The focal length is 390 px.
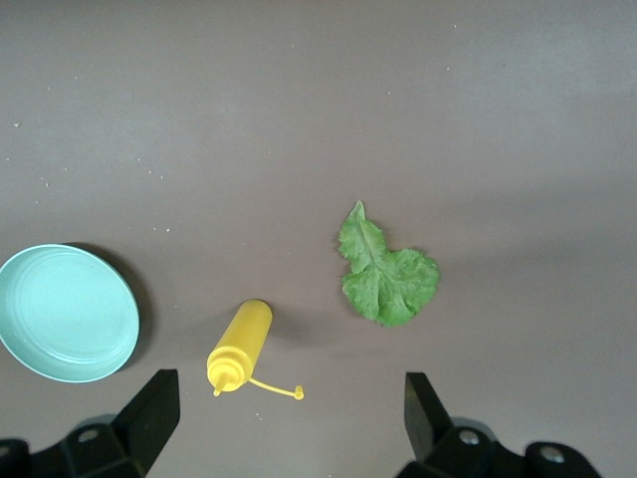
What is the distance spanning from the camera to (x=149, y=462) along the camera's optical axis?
126 millimetres

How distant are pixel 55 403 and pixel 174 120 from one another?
457 mm

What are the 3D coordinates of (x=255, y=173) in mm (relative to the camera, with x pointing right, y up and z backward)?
(-83, 84, -485)

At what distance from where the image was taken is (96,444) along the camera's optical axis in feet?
0.332

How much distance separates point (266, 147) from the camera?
0.477m

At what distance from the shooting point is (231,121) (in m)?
0.471

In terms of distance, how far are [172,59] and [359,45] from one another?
0.223 metres

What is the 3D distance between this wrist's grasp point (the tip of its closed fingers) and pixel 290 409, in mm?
441

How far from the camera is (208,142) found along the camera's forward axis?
1.565ft

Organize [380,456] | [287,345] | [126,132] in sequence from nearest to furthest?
[126,132] → [287,345] → [380,456]

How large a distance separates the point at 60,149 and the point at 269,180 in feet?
0.880

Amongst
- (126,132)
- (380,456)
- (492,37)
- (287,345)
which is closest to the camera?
(492,37)

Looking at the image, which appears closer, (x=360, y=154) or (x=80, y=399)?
(x=360, y=154)

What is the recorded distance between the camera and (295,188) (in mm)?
488

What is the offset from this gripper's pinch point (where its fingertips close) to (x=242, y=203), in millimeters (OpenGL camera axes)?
(-90, 107, -330)

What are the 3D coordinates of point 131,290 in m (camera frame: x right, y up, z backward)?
(-0.259, -0.068, -0.524)

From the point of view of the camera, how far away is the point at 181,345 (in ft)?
1.777

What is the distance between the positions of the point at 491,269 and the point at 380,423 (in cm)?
27.5

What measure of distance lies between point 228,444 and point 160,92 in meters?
0.505

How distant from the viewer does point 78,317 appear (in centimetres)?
53.0

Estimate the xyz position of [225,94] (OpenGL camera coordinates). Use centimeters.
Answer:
(-11.5, 17.7, -46.3)

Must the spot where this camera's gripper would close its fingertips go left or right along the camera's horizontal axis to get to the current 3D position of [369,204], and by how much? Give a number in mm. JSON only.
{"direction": "right", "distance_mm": 73}

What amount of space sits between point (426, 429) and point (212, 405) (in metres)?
0.519

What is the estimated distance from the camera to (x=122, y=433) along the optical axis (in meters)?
0.112

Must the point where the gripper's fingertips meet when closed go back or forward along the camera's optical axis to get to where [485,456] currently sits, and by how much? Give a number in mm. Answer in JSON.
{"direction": "back", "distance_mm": 67}

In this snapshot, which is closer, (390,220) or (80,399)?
(390,220)

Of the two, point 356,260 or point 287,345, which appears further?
point 287,345
